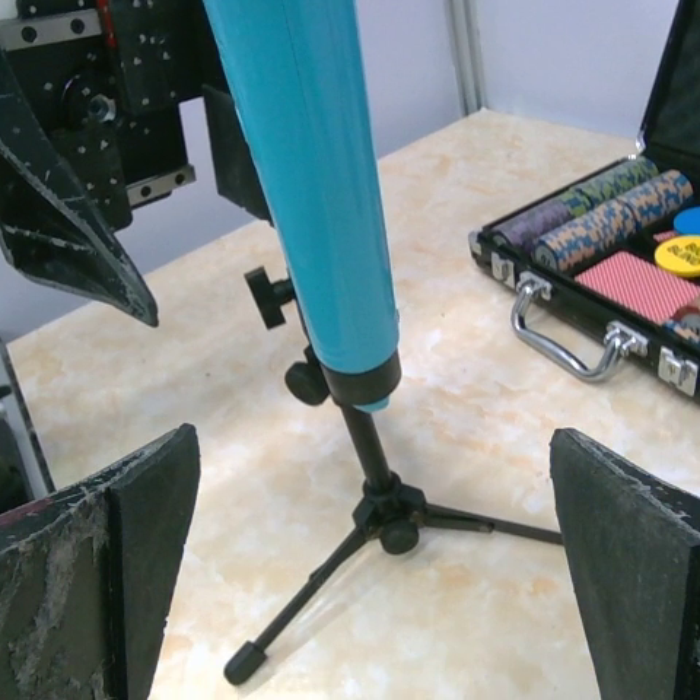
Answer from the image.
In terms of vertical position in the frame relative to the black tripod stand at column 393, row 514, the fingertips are further up.
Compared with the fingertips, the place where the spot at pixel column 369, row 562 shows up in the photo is lower.
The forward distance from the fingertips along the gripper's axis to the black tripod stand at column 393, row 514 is 8.1 centimetres.
